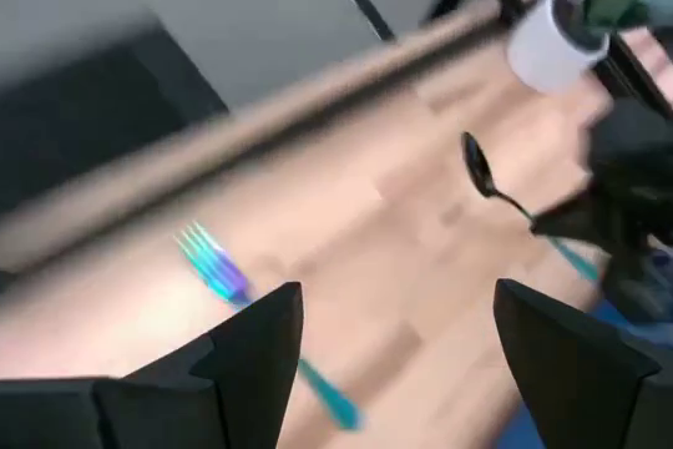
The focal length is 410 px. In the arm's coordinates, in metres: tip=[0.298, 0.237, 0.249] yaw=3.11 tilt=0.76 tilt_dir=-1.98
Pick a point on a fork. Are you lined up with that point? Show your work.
Fork: pixel (228, 277)
Spot straight below the gripper: (274, 351)
Offset right in the image ≈ -0.042 m
Offset up in the image ≈ 0.057 m
Image right, in the arm's axes = (cos(yaw), sin(yaw)) = (cos(3.11), sin(3.11)) = (-1.000, 0.032)
Image up, in the arm's axes = (-sin(yaw), cos(yaw)) = (-0.032, -1.000)
Move = offset right × image right + offset up × image up = -0.042 × (-1.000, 0.032) + 0.057 × (-0.032, -1.000) = (0.040, -0.058) m
Target = tip + move = (0.298, 0.237) + (0.040, -0.058) = (0.338, 0.179) m
Length of the move = √(0.040² + (-0.058)²) = 0.070 m
Lined up (within 0.02 m)? 0.070 ≥ 0.02, so no
